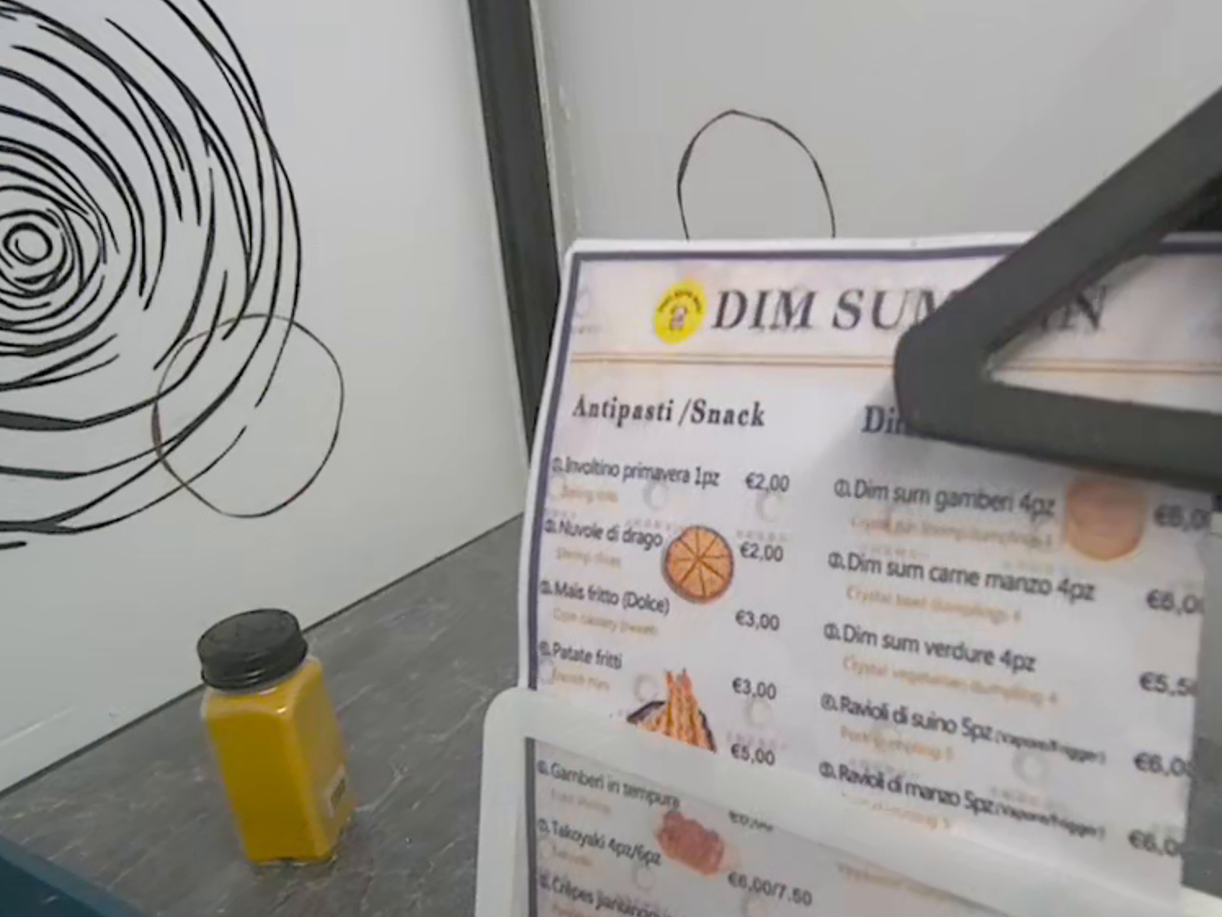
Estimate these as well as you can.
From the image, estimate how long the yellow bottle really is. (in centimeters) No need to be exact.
close to 11 centimetres
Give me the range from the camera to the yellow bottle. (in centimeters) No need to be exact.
Roughly 47 centimetres.
